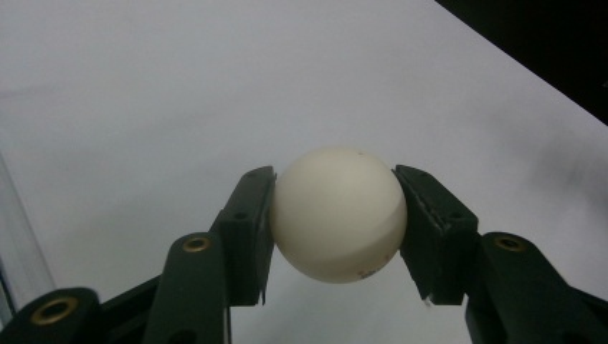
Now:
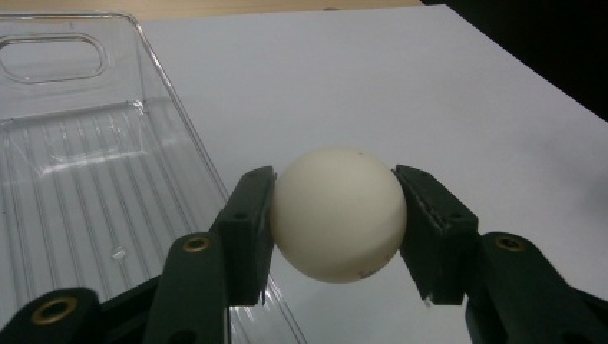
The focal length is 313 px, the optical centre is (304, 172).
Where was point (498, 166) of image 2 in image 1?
[442, 145]
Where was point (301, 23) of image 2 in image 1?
out of view
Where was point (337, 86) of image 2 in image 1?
[256, 63]
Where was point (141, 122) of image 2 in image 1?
out of view
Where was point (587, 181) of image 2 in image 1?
[535, 153]
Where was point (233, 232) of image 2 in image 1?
on the gripper
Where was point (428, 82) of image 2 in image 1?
[366, 53]
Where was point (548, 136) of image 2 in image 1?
[496, 107]
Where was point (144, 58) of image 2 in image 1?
out of view
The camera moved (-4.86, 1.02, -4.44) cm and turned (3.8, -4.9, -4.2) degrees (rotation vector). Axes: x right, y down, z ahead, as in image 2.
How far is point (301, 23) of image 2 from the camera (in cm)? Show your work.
Match in image 1: out of view, so can't triangulate
Depth ≈ 39.5 cm
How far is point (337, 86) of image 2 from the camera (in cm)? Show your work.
Match in image 1: (256, 63)
Lens distortion: small
Corrected for the turn = (256, 63) rotated by (-3.8, 4.9, 4.2) degrees = (291, 84)
Disparity in x = 291 − 337 = -46 px
Pixels from centre = 291 − 304 = -13 px
Depth = (focal length × move right − pixels from centre × move ahead) / disparity = (313 × (-4.86) − (-13) × (-4.44)) / (-46) = (-1521.18 − 57.72) / (-46) = -1578.9 / (-46) = 34.3 cm
